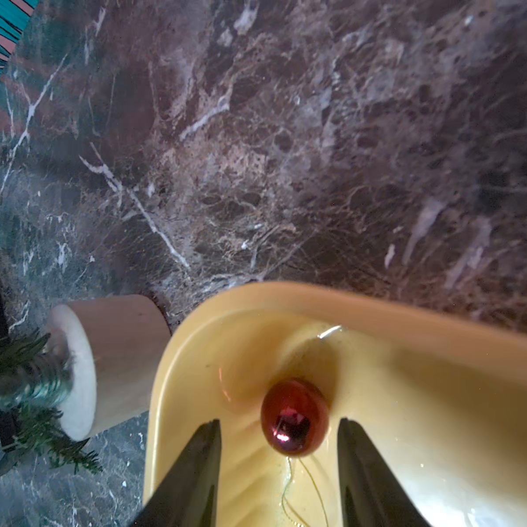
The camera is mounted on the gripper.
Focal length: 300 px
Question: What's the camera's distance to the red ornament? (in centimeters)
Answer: 11.6 centimetres.

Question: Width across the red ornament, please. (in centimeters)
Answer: 2.7 centimetres.

